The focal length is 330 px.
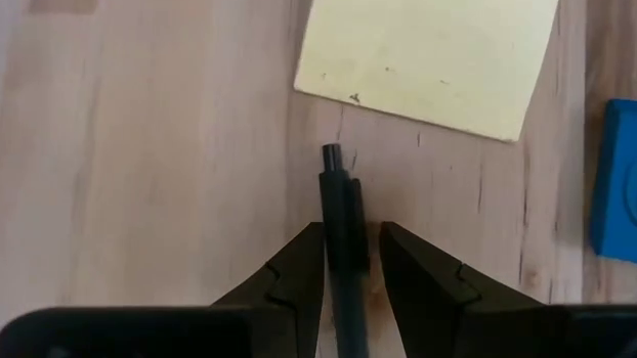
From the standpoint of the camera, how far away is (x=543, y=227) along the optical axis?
104mm

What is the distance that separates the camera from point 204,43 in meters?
0.13

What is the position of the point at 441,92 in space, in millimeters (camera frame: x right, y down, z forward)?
(41, -29, 110)

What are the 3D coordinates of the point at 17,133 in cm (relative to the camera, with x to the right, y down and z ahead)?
(-12.1, -1.8, 13.5)

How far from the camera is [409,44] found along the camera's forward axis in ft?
0.36

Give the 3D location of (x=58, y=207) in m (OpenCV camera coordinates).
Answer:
(-0.101, 0.011, 0.130)

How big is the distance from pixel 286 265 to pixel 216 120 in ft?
0.23

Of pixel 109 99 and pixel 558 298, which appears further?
pixel 109 99

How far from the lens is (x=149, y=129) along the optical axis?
5.00 inches

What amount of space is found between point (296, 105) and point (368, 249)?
0.06 m

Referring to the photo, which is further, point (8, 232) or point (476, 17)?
point (8, 232)

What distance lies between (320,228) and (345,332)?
0.122ft

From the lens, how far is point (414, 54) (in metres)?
0.11

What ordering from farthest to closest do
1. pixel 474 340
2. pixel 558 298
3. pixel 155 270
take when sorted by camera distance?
pixel 155 270 → pixel 558 298 → pixel 474 340

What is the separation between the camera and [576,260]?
0.334 ft

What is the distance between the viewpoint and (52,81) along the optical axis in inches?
5.31

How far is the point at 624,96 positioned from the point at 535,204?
45 millimetres

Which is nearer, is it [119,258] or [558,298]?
[558,298]

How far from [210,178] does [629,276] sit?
0.459 ft

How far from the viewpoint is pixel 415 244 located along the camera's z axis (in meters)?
0.09

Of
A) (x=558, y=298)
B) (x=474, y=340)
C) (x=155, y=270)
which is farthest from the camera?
(x=155, y=270)

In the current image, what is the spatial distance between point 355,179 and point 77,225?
0.353 feet

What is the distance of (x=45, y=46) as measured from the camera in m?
0.14
